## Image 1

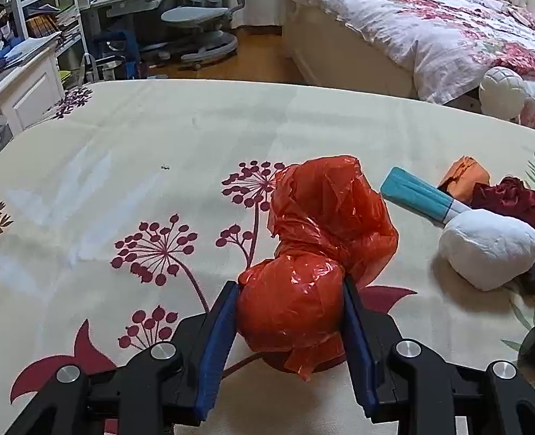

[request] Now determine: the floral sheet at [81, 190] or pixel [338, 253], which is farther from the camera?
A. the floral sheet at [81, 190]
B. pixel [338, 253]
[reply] A
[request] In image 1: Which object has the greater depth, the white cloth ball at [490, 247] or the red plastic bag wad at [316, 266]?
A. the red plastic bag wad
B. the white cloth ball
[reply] B
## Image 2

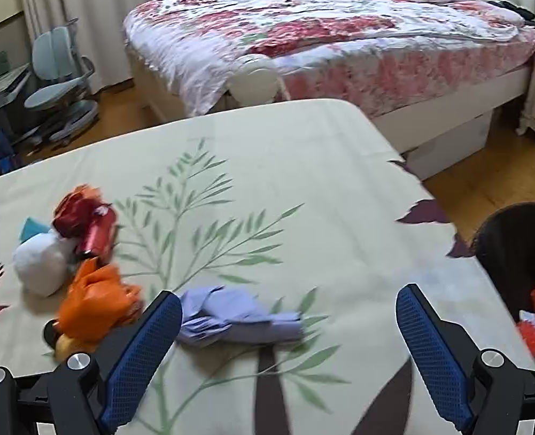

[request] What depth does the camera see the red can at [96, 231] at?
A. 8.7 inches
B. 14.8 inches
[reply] A
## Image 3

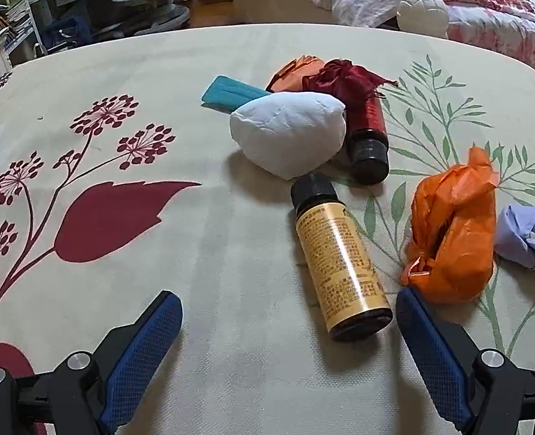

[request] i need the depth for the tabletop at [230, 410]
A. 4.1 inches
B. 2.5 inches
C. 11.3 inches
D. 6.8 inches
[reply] A
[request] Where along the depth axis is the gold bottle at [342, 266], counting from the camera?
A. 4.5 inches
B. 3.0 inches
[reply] A
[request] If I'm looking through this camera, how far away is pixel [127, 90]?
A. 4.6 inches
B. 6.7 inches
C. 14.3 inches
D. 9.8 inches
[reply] D
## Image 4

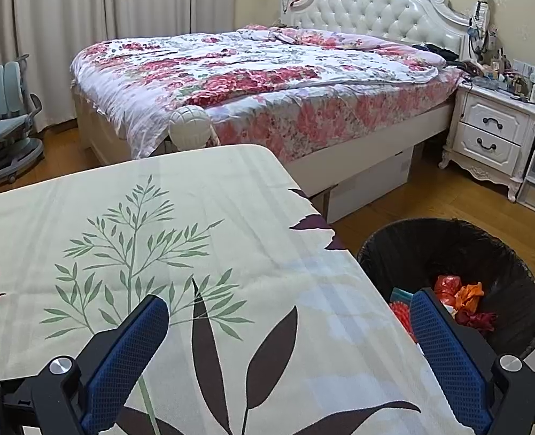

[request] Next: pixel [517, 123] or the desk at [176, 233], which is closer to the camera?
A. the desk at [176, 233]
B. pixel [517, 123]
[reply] A
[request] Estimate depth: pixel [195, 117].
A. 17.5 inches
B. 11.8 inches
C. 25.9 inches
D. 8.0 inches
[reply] C
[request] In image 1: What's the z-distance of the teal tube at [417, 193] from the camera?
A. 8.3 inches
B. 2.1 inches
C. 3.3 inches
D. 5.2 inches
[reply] A
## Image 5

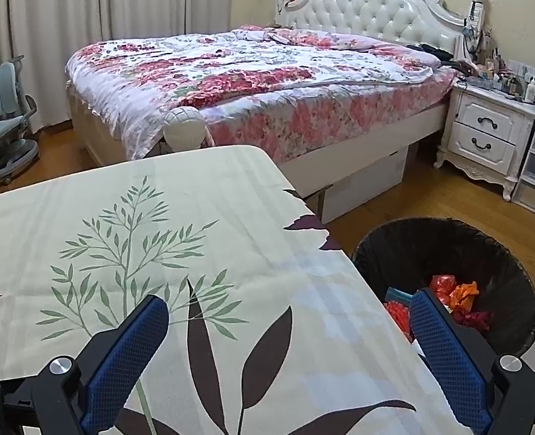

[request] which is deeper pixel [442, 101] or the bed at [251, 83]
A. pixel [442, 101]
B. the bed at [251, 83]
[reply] A
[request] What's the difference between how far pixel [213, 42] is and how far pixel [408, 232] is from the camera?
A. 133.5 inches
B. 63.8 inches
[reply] B
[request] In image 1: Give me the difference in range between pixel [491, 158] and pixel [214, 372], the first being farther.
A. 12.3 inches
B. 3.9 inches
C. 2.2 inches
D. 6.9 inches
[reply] D
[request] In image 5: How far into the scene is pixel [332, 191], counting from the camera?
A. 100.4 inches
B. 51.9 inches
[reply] B
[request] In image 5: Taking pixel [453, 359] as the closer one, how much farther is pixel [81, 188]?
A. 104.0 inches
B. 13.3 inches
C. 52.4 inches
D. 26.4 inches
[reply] B
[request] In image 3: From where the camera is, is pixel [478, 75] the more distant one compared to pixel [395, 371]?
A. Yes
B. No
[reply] A
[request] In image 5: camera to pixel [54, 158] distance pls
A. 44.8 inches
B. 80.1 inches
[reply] B
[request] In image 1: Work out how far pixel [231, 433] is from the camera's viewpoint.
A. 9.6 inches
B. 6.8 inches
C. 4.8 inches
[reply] C
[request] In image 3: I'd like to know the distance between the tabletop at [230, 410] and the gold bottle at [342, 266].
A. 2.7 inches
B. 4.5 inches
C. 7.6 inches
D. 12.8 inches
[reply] A
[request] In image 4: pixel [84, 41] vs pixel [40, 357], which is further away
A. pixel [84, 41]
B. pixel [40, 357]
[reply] A
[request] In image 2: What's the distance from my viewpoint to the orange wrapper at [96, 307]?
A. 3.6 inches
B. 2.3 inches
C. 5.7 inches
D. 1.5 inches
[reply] C
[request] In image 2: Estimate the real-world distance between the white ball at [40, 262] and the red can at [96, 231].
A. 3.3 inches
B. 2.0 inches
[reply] B
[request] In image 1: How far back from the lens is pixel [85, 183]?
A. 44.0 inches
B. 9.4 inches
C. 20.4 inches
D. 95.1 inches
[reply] B
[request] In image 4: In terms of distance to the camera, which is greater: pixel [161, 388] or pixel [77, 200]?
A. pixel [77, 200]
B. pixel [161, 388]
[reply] A
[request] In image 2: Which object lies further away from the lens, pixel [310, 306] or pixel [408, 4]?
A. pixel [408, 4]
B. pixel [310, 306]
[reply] A
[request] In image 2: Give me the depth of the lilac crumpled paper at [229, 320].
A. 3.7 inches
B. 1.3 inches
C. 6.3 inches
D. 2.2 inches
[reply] C
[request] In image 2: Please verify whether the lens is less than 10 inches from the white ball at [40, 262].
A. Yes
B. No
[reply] A
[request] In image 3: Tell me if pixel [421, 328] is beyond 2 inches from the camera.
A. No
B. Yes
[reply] B
